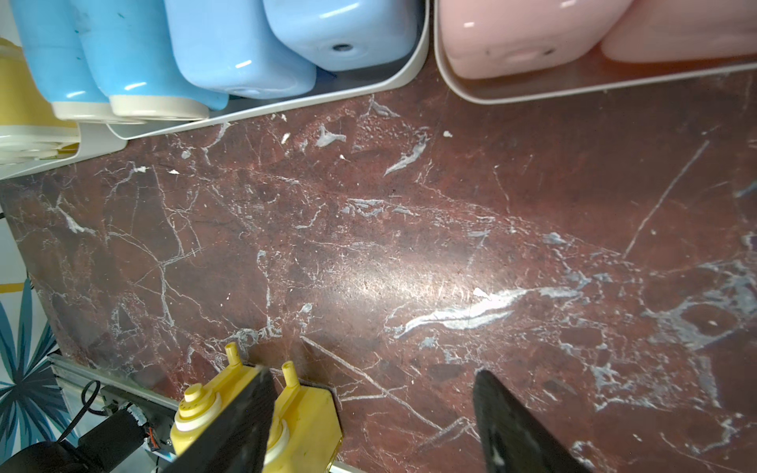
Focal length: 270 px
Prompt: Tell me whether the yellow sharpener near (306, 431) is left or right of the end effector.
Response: left

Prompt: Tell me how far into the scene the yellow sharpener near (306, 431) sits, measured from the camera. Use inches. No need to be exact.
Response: 9

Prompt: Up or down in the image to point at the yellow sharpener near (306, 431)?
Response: down

